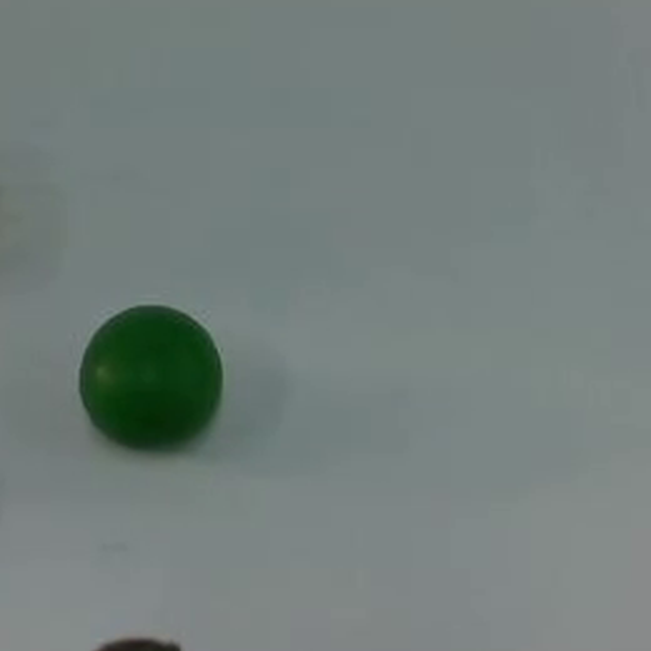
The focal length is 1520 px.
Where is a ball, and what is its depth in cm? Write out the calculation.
Location: (146, 376)
Opposite edges: (78, 378), (221, 378)
Size in the image = 221 - 78 = 143 px
Physical size: about 4.3 cm
Depth = focal length * physical size / size in the image = 1520 * 4.3 / 143 = 45.7 cm
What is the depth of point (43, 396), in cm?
48.9
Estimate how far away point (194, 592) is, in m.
0.442
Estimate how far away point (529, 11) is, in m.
0.615
